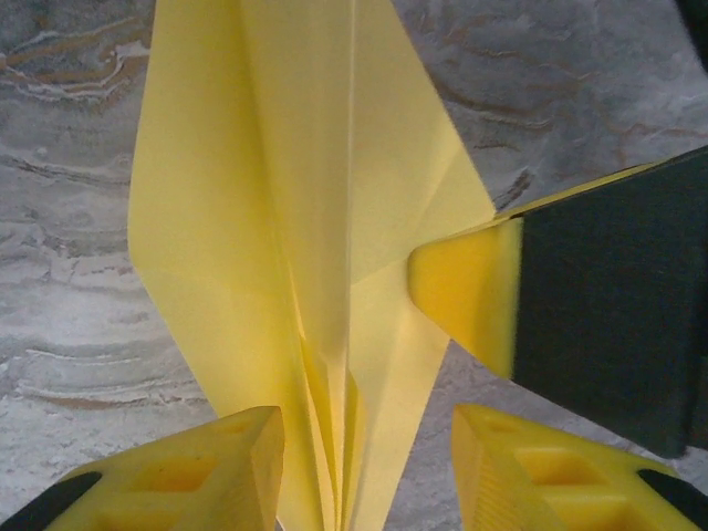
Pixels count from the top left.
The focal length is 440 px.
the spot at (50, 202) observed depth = 10.0 centimeters.
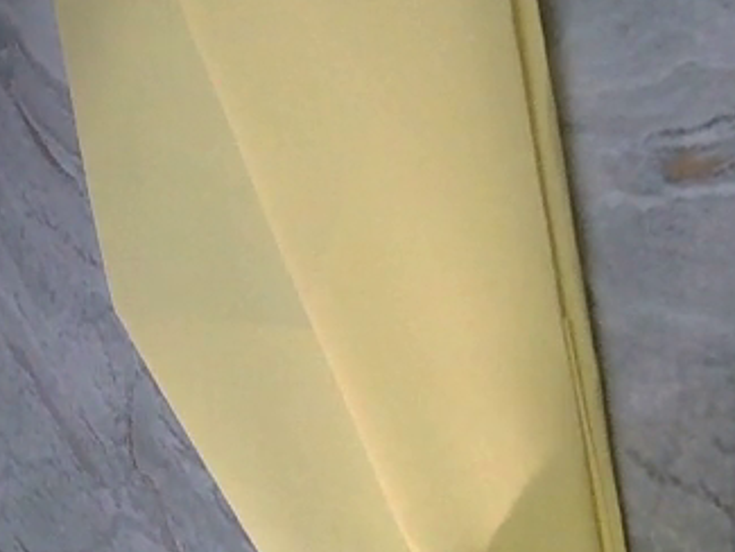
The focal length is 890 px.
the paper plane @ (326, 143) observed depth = 9.6 centimeters.
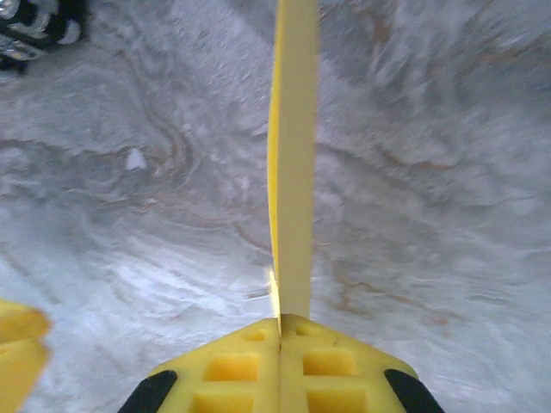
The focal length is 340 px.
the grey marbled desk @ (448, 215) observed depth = 17.1 centimeters.
